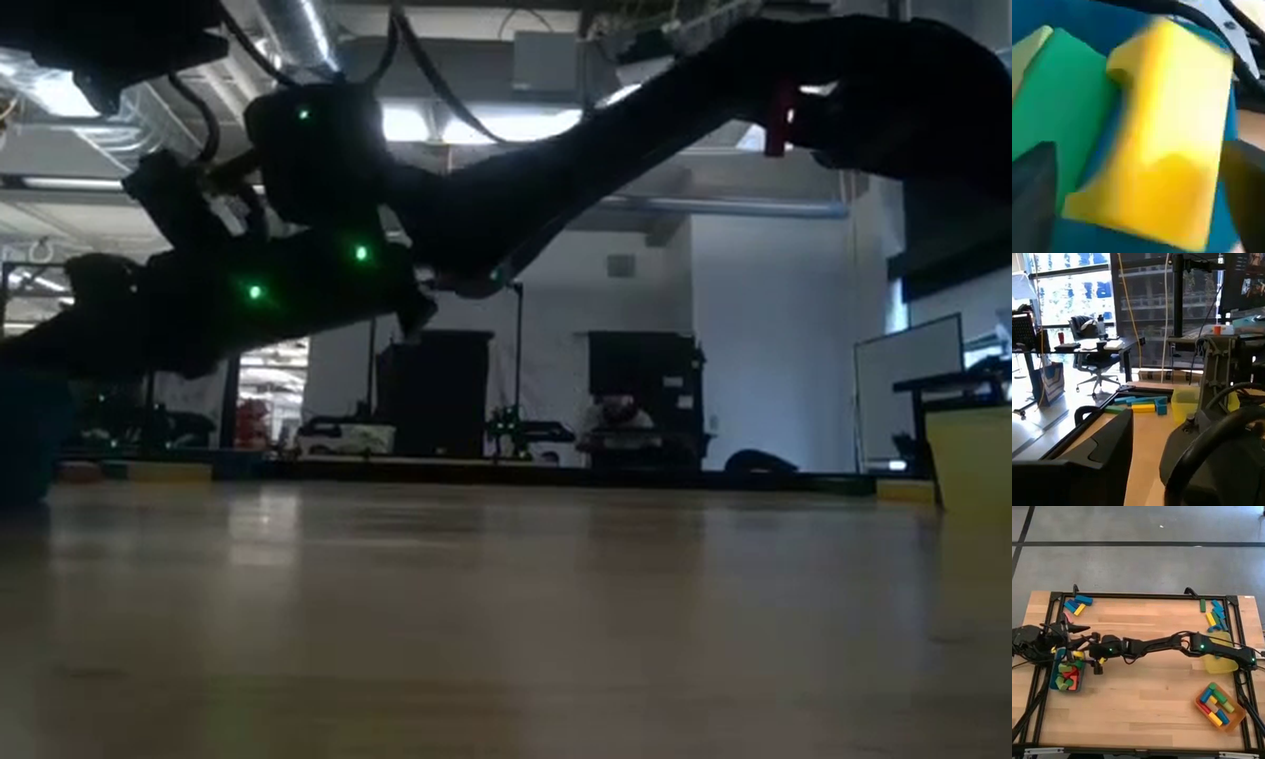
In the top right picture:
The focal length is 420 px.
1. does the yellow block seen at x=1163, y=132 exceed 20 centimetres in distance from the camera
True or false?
False
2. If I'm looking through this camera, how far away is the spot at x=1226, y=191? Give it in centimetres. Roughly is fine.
It's roughly 11 centimetres from the lens.
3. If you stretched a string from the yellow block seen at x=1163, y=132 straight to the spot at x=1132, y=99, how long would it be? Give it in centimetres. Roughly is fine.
It's about 1 centimetre.
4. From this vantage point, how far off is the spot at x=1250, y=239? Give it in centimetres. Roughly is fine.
It's roughly 9 centimetres from the lens.
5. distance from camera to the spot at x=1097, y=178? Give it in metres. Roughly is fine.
That's 0.10 metres.
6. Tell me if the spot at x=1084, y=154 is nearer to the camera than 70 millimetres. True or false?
False
